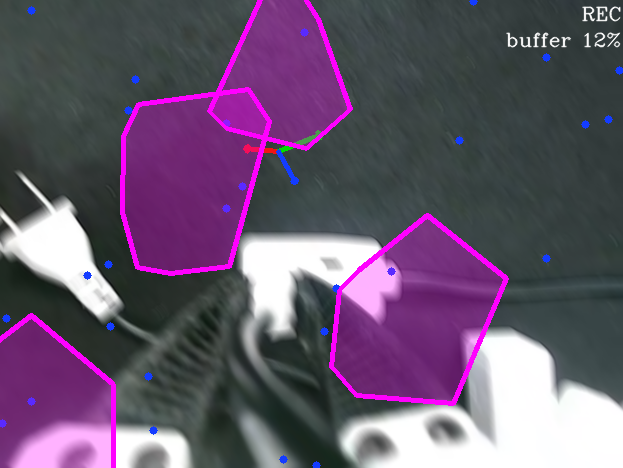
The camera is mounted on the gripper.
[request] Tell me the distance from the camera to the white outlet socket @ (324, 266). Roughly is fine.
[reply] 15 cm
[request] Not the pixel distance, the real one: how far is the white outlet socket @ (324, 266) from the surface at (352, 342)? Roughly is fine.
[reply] 5 cm
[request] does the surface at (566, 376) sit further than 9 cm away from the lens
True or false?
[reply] true
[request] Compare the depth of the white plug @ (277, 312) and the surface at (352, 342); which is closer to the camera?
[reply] the surface at (352, 342)
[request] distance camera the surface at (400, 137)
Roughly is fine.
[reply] 18 cm
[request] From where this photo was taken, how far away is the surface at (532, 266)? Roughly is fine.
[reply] 19 cm
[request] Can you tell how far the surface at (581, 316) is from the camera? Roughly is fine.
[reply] 19 cm
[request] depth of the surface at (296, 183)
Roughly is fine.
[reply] 17 cm
